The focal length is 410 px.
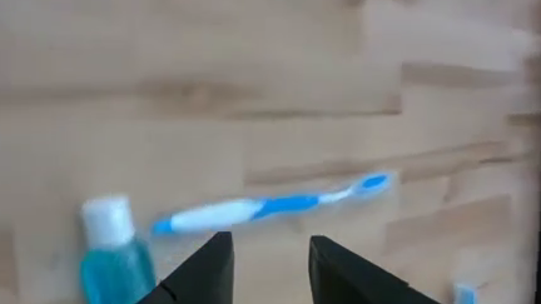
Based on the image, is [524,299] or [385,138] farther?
[524,299]

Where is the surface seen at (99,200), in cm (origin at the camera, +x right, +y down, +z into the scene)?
(-8.5, 2.4, 19.3)

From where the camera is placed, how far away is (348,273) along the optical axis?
8.1 centimetres

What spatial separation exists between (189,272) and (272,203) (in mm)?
185

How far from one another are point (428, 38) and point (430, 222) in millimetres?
161

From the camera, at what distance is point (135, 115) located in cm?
20.8

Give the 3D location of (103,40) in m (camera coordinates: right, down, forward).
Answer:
(-0.083, -0.055, 0.197)

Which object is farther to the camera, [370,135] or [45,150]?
[370,135]

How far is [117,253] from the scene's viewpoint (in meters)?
0.185

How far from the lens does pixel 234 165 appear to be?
0.247 meters

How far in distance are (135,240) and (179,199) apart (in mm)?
38

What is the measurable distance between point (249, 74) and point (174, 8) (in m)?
0.058

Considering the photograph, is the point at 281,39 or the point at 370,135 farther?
the point at 370,135

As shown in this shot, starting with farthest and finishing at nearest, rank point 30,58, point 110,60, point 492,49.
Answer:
point 492,49 → point 110,60 → point 30,58

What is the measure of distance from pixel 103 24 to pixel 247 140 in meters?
0.104

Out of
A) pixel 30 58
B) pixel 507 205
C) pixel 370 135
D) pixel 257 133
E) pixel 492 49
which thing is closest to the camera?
pixel 30 58

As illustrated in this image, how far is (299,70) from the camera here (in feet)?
0.905

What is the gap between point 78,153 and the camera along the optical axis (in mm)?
191

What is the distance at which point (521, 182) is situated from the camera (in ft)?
1.587

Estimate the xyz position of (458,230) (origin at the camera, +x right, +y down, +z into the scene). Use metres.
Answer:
(0.183, 0.078, 0.408)

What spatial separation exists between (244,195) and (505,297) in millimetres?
391

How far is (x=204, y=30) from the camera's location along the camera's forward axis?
0.231 meters

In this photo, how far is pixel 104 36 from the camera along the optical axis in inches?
7.78
